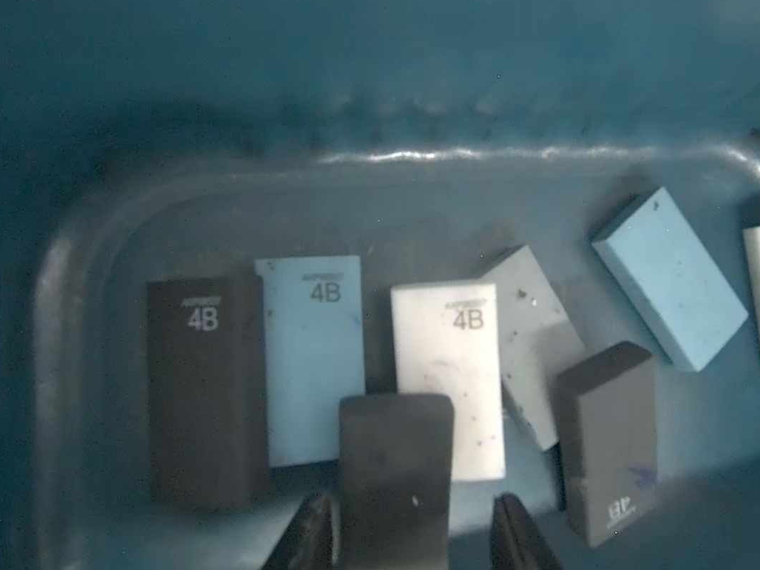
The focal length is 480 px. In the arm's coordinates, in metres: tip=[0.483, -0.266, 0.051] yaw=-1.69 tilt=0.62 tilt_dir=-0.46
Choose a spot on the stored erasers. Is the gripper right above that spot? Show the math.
Stored erasers: pixel (450, 377)
Where the gripper would land: (407, 496)
Error right in the picture ~ 0.010 m
Error up in the picture ~ 0.022 m
Picture right, in the arm's axes = (cos(yaw), sin(yaw)) = (cos(-1.69), sin(-1.69)) = (-0.119, -0.993)
Picture up, in the arm's axes = (-sin(yaw), cos(yaw)) = (0.993, -0.119)
Move = error right * picture right + error up * picture up = 0.010 * (-0.119, -0.993) + 0.022 * (0.993, -0.119) = (0.021, -0.013) m
Goal = tip + move = (0.483, -0.266) + (0.021, -0.013) = (0.504, -0.279) m
Distance to move = sqrt(0.021**2 + (-0.013)**2) = 0.025 m
Lined up (within 0.02 m)? 0.025 >= 0.02, so no
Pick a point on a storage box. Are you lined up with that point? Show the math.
Storage box: pixel (407, 29)
Where the gripper would land: (407, 496)
Error right in the picture ~ -0.007 m
Error up in the picture ~ 0.083 m
Picture right, in the arm's axes = (cos(yaw), sin(yaw)) = (cos(-1.69), sin(-1.69)) = (-0.119, -0.993)
Picture up, in the arm's axes = (-sin(yaw), cos(yaw)) = (0.993, -0.119)
Move = error right * picture right + error up * picture up = -0.007 * (-0.119, -0.993) + 0.083 * (0.993, -0.119) = (0.083, -0.003) m
Goal = tip + move = (0.483, -0.266) + (0.083, -0.003) = (0.566, -0.269) m
Distance to move = sqrt(0.083**2 + (-0.003)**2) = 0.083 m
Lined up (within 0.02 m)? 0.083 >= 0.02, so no
